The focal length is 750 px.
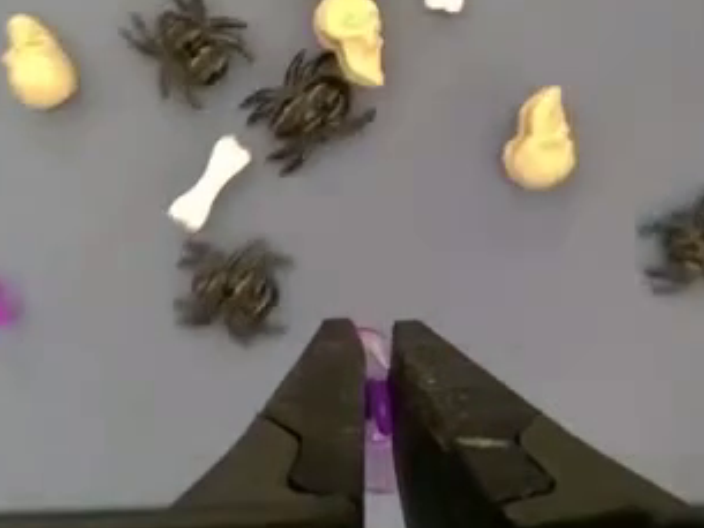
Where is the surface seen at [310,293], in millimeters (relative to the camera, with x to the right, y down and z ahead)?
(-11, 8, 197)

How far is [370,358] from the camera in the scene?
0.307ft

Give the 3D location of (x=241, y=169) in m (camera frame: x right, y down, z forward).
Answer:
(-0.029, -0.025, 0.194)

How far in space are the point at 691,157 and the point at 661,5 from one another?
1.56 inches

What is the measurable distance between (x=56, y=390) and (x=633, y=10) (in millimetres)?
181

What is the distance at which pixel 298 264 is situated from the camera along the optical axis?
0.645 feet

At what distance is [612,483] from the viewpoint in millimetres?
64

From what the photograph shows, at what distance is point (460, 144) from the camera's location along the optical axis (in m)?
0.195

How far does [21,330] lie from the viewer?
0.643 ft

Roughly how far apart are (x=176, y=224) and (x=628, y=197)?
0.386 feet

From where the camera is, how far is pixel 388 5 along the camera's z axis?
0.629 ft

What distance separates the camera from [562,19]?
19.3cm

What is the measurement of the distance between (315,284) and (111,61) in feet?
0.261

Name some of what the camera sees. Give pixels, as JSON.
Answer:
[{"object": "purple trinket", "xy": [370, 402]}]

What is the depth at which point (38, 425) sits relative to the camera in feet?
0.650
